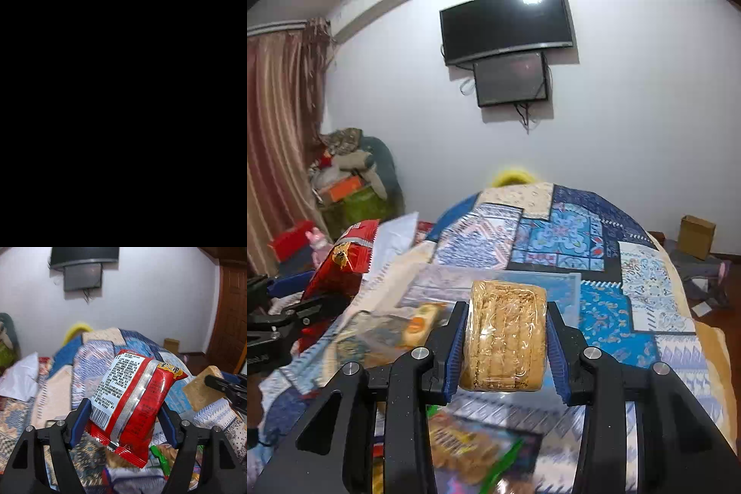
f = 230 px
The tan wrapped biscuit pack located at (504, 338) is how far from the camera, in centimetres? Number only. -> 9.8
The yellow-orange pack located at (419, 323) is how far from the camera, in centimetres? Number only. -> 31.4
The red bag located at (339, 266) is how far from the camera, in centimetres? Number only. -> 13.7
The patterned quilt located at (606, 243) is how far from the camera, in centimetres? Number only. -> 46.2
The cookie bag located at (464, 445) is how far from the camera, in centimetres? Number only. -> 14.5
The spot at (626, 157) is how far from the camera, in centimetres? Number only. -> 107.7
